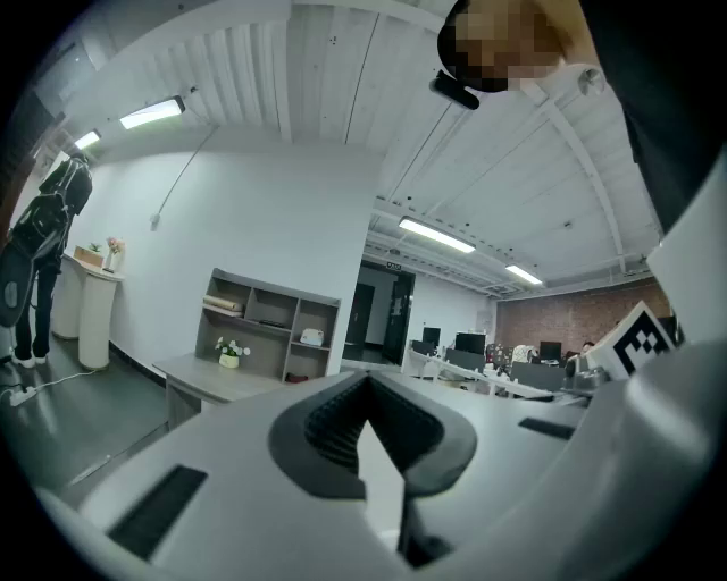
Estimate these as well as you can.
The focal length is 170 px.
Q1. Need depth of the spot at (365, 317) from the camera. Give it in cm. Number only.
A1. 434.2

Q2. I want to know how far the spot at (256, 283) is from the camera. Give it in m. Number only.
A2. 1.029

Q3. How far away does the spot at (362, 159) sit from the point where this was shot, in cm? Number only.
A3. 142.8

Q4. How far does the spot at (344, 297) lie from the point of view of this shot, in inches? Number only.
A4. 46.9

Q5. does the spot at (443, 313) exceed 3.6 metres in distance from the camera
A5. yes

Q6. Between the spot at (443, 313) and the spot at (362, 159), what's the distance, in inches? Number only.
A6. 166.3

